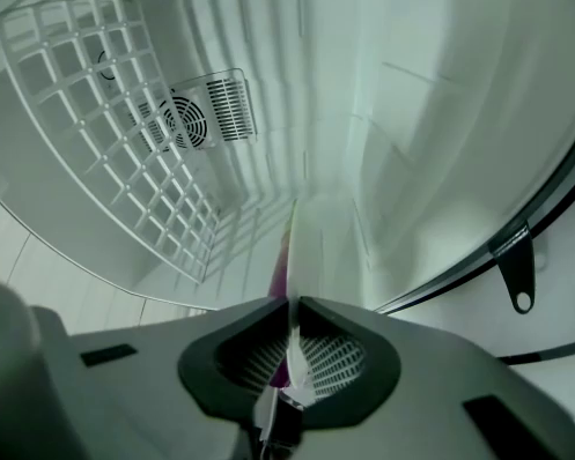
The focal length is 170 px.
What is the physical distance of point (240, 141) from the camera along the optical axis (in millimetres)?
246

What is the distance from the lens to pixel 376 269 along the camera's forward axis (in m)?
0.188

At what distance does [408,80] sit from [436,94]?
3.6cm

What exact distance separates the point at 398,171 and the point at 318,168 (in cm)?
16.5

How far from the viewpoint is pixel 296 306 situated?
0.107 metres

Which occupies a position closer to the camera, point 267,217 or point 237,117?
point 237,117

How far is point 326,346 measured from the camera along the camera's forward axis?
0.079 m

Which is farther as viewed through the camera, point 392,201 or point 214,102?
point 214,102

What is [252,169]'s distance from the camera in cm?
28.9

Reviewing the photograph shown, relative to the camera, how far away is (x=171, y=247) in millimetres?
302

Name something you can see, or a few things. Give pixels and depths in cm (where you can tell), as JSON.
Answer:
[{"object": "wire shelf", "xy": [126, 131]}, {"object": "fan grille", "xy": [189, 120], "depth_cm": 20.2}, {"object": "plate", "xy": [293, 252]}]

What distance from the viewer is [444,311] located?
13.5 centimetres

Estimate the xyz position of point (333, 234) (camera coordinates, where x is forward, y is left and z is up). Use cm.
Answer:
(28.2, -7.6, -0.7)

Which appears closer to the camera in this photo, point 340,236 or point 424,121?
point 424,121

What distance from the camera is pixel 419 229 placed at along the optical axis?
0.110 metres

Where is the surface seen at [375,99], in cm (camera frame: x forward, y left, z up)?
(14.3, -9.2, 13.6)

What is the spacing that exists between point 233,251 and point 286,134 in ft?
0.675

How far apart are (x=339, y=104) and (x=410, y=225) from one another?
17.8cm
